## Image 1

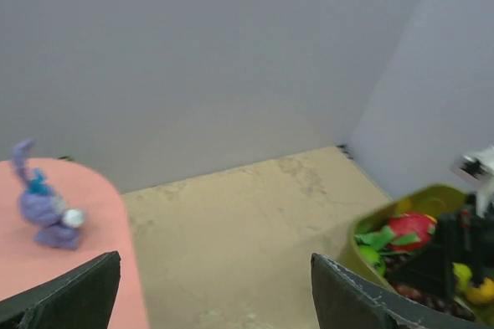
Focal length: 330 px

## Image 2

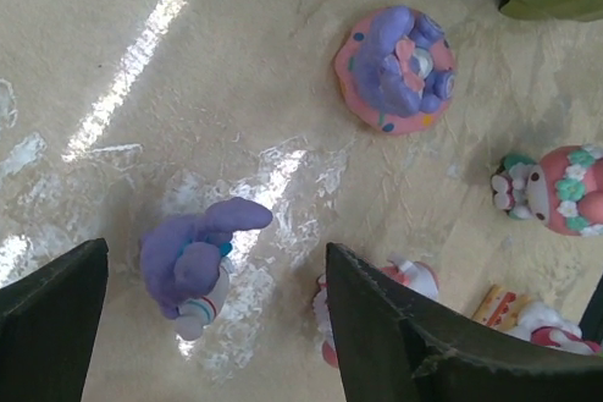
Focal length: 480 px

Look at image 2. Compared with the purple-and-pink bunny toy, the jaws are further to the right in the image.
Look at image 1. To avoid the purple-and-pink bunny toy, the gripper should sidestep right.
